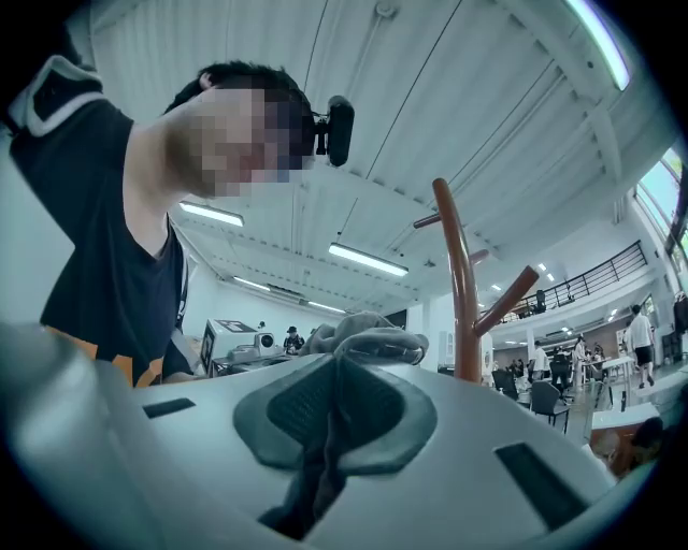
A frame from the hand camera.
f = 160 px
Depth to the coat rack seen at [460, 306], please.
approx. 0.20 meters

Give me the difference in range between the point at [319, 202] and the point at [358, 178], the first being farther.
approx. 0.41 meters

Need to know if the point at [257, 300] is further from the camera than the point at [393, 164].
yes

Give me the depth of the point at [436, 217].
approx. 0.32 meters

